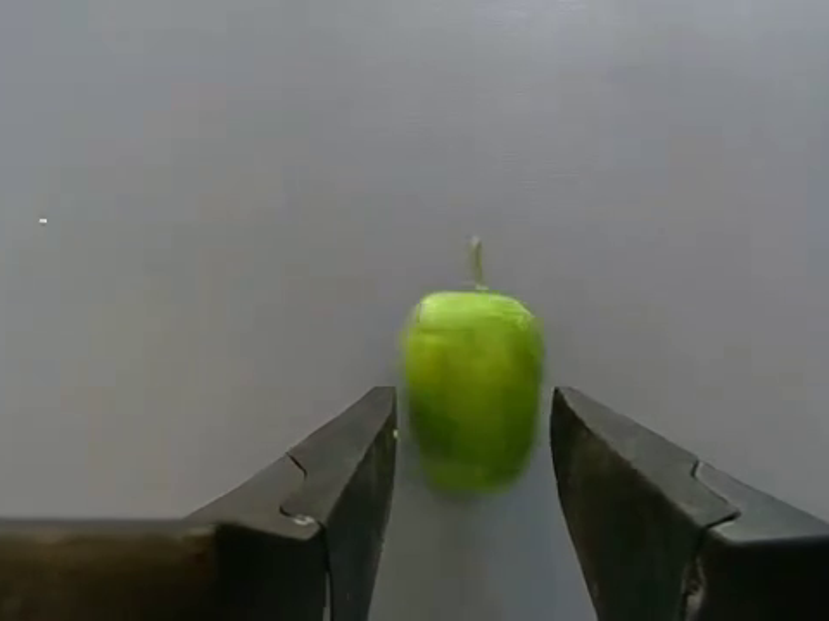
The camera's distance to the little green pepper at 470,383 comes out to 111 millimetres.
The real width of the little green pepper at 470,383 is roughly 29 millimetres.
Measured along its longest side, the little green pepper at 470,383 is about 59 millimetres.
